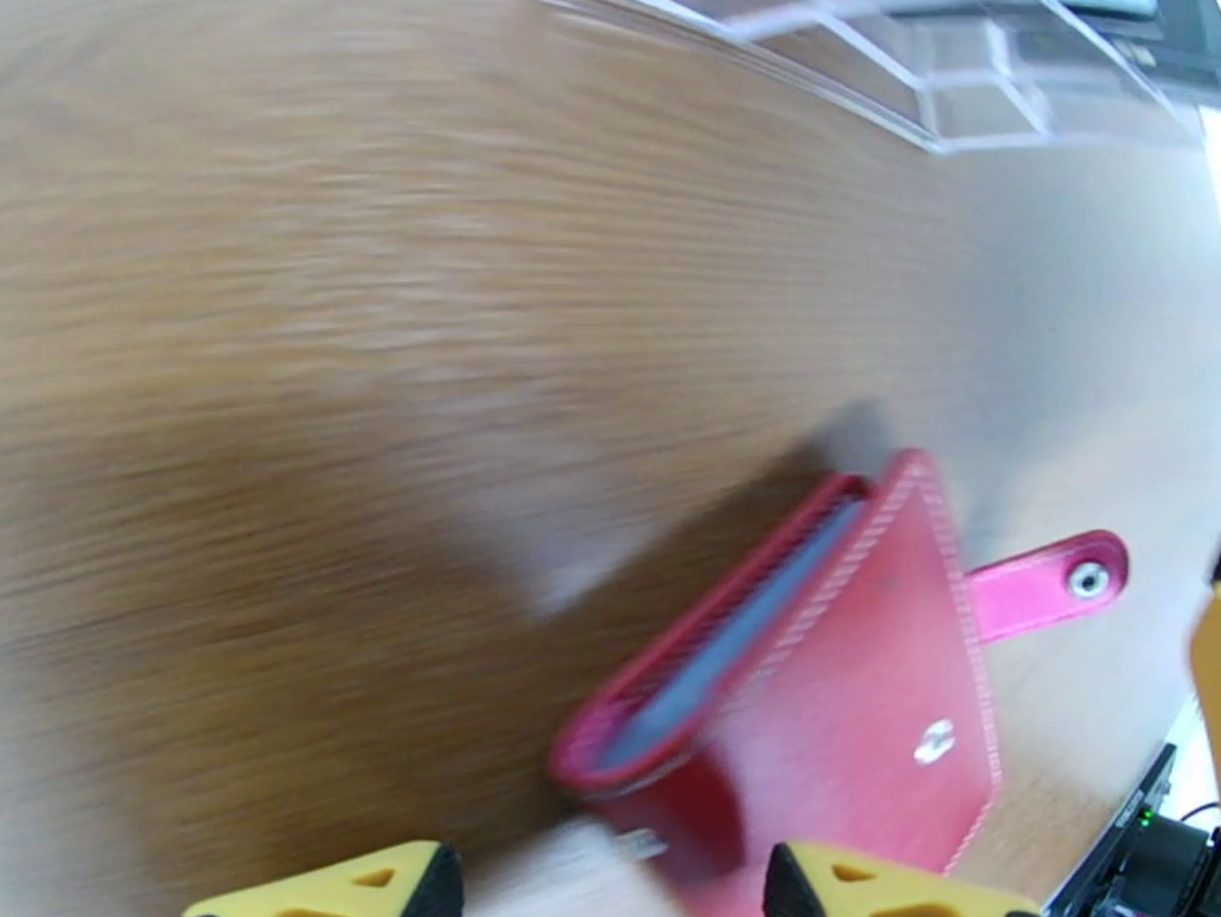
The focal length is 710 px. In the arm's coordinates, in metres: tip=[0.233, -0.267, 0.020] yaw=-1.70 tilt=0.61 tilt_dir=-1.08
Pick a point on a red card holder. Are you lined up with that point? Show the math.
Red card holder: at (835, 726)
Spot straight below the gripper: (634, 852)
Error right in the picture ≈ 0.034 m
Error up in the picture ≈ 0.013 m
Picture right, in the arm's axes = (cos(yaw), sin(yaw)) = (cos(-1.70), sin(-1.70)) = (-0.129, -0.992)
Picture up, in the arm's axes = (-sin(yaw), cos(yaw)) = (0.992, -0.129)
Move = error right * picture right + error up * picture up = 0.034 * (-0.129, -0.992) + 0.013 * (0.992, -0.129) = (0.009, -0.035) m
Goal = tip + move = (0.233, -0.267) + (0.009, -0.035) = (0.242, -0.302) m
Distance to move = sqrt(0.009^2 + (-0.035)^2) = 0.036 m
Lined up (within 0.02 m)? 0.036 >= 0.02, so no
